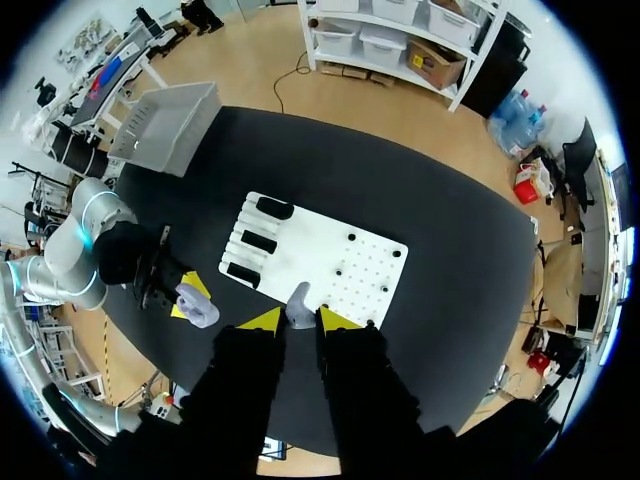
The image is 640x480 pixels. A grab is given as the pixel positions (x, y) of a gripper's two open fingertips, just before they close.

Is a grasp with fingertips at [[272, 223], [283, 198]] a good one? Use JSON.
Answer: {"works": true}

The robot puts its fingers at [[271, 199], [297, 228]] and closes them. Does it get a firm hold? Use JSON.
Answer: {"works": false, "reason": "finger_hits_object"}

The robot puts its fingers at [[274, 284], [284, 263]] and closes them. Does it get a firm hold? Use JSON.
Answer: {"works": false, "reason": "misses"}

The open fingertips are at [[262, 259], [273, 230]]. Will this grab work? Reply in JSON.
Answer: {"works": true}

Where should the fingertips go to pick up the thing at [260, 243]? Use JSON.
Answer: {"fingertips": [[258, 254], [267, 231]]}

